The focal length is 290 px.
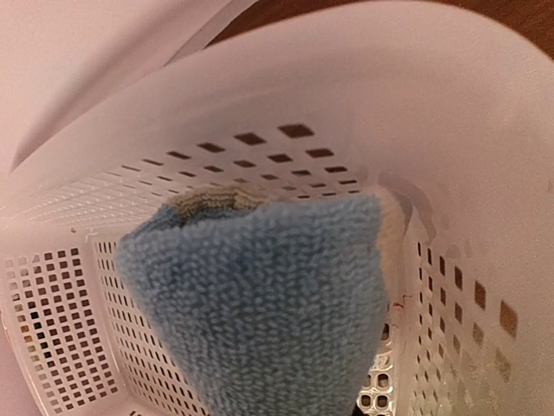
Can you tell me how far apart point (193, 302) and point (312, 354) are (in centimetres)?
3.1

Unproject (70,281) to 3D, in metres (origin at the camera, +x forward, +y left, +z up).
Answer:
(0.226, 0.203, -0.072)

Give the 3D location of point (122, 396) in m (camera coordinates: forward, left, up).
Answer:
(0.229, 0.165, -0.197)

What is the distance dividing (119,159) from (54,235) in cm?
20.0

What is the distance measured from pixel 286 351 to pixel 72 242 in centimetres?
25.8

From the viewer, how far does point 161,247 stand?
63mm

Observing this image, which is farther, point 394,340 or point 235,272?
point 394,340

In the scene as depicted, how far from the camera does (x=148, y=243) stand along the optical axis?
63 mm

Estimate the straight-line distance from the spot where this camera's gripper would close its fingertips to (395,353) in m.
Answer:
0.075

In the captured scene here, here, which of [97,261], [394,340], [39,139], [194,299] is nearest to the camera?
[194,299]

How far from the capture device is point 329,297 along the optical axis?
2.57 inches

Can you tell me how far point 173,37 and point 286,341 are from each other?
8.26 inches

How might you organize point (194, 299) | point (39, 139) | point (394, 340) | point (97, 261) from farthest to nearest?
point (97, 261), point (39, 139), point (394, 340), point (194, 299)

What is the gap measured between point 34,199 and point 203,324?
14.8 centimetres

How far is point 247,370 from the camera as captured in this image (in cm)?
6.3

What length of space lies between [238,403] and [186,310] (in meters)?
0.028

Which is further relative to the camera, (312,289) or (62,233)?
(62,233)

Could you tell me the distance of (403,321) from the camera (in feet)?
0.427

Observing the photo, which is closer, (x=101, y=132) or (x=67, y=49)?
(x=101, y=132)

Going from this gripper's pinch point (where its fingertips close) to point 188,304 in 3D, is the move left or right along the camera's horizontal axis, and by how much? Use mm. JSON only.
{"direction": "left", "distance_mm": 23}

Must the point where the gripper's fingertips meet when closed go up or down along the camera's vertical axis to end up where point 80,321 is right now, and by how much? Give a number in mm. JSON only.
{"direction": "down", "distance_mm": 54}

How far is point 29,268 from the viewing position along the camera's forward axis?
19.6 cm

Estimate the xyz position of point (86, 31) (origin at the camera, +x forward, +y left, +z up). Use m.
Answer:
(0.136, 0.125, 0.112)

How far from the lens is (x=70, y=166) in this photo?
0.297 ft

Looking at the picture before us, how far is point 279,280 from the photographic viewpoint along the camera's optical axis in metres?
0.063

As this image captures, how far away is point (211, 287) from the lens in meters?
0.062

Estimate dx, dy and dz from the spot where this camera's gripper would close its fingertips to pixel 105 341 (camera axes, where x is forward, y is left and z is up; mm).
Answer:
(133, 170, -74)
